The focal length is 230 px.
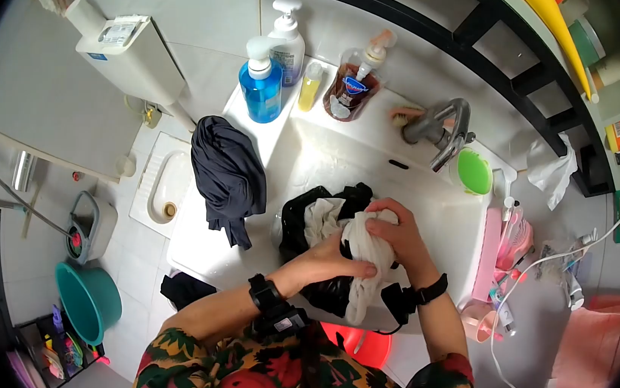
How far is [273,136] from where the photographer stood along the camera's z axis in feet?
1.419

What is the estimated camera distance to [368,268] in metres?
0.292

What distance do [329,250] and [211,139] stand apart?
266mm

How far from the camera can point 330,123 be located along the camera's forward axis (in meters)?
0.468

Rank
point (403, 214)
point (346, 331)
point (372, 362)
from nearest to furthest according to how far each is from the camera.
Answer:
point (403, 214) → point (372, 362) → point (346, 331)

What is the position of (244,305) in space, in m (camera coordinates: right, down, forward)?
(-0.087, 0.146, 0.272)

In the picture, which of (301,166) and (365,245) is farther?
(301,166)

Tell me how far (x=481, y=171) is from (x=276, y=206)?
0.534 metres

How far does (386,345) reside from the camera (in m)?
0.777

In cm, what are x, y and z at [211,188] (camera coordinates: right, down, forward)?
(-15.7, -0.8, 34.8)

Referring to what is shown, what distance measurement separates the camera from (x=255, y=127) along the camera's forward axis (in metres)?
0.429

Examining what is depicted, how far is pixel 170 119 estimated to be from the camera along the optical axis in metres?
1.247

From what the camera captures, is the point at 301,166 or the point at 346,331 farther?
the point at 346,331

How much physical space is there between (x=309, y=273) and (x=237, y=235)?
0.163m

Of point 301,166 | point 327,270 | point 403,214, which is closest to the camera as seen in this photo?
point 327,270

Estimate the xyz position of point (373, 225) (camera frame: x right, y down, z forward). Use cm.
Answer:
(8.9, 4.5, 31.5)

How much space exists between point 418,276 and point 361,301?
9.8 cm

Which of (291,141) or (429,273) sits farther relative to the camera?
(291,141)

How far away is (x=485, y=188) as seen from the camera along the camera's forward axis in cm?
49.2

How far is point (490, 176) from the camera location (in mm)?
482

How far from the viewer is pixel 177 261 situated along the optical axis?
14.80 inches

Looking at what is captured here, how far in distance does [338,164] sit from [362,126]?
0.142m

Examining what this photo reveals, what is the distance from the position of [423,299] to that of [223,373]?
30.4 cm
